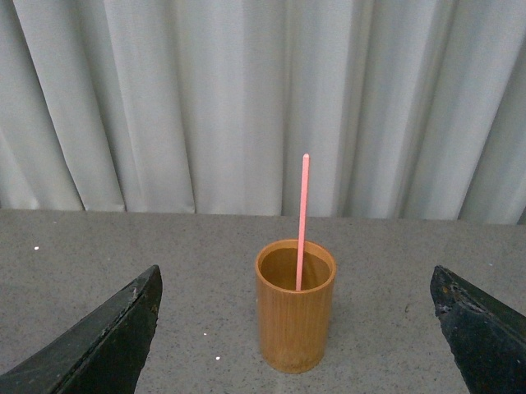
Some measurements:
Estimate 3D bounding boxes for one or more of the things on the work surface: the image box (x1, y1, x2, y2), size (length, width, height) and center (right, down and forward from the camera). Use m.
- brown cup: [255, 239, 336, 373], [0.081, 0.080, 0.127], [0.033, 0.126, 0.364] m

